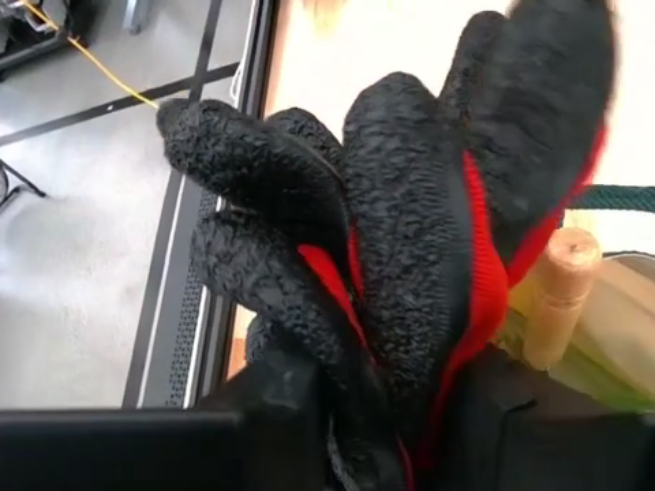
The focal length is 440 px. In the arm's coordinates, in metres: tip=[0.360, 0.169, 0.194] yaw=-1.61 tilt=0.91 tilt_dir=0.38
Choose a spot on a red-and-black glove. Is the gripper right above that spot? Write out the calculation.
Red-and-black glove: pixel (419, 232)
Where the gripper would land: (374, 326)
Gap right in the image ≈ 0.023 m
Gap up in the image ≈ 0.005 m
Image right, in the arm's axes = (cos(yaw), sin(yaw)) = (cos(-1.61), sin(-1.61)) = (-0.039, -0.999)
Image up, in the arm's axes = (-sin(yaw), cos(yaw)) = (0.999, -0.039)
Move = gap right × image right + gap up × image up = 0.023 × (-0.039, -0.999) + 0.005 × (0.999, -0.039) = (0.004, -0.023) m
New position = tip + move = (0.360, 0.169) + (0.004, -0.023) = (0.364, 0.146) m
Distance to move = √(0.004² + (-0.023)²) = 0.023 m
Lined up (within 0.02 m)? 0.023 ≥ 0.02, so no
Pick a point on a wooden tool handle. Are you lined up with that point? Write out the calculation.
Wooden tool handle: pixel (557, 293)
Where the gripper would land: (374, 326)
Gap right in the image ≈ 0.042 m
Gap up in the image ≈ 0.018 m
Image right, in the arm's axes = (cos(yaw), sin(yaw)) = (cos(-1.61), sin(-1.61)) = (-0.039, -0.999)
Image up, in the arm's axes = (-sin(yaw), cos(yaw)) = (0.999, -0.039)
Move = gap right × image right + gap up × image up = 0.042 × (-0.039, -0.999) + 0.018 × (0.999, -0.039) = (0.016, -0.043) m
New position = tip + move = (0.360, 0.169) + (0.016, -0.043) = (0.376, 0.126) m
Distance to move = √(0.016² + (-0.043)²) = 0.046 m
Lined up (within 0.02 m)? 0.046 ≥ 0.02, so no
